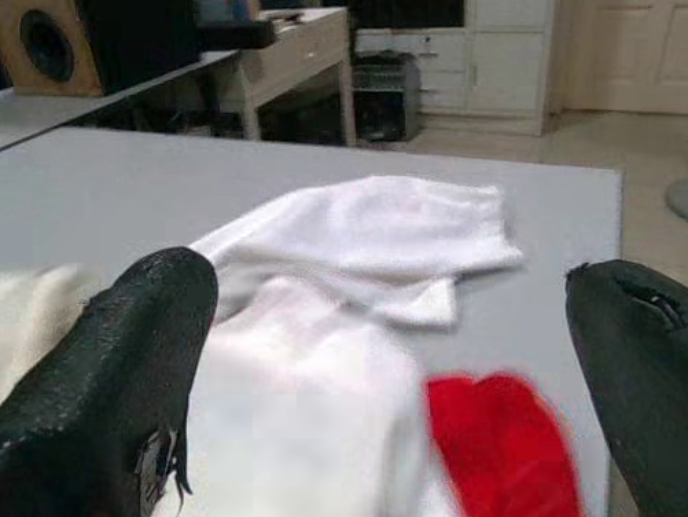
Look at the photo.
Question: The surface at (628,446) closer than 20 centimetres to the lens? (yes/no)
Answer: yes

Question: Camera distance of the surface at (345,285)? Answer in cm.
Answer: 32.1

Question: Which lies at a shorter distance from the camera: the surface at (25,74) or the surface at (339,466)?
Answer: surface at (339,466)

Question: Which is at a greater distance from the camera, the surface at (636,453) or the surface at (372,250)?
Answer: surface at (372,250)

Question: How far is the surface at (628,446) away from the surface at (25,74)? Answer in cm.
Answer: 102.3

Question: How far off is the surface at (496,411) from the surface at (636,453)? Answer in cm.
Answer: 15.8

